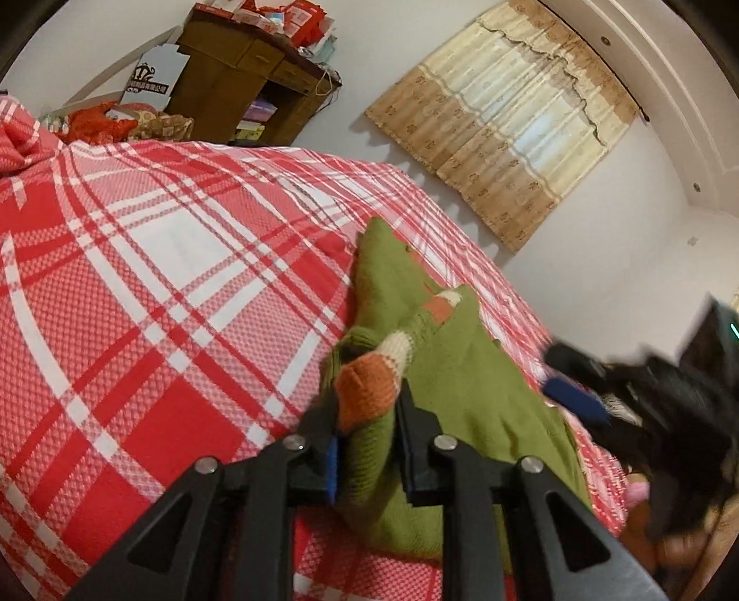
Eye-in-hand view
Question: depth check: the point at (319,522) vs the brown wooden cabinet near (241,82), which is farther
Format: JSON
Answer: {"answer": "brown wooden cabinet near (241,82)"}

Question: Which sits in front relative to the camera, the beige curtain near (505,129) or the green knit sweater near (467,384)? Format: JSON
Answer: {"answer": "green knit sweater"}

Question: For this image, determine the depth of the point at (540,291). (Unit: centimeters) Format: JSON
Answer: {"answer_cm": 206.1}

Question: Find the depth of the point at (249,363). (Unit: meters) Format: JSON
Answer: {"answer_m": 0.103}

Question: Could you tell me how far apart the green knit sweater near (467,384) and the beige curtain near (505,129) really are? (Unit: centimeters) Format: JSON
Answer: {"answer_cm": 210.5}

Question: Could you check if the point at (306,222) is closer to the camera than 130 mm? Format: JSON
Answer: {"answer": false}

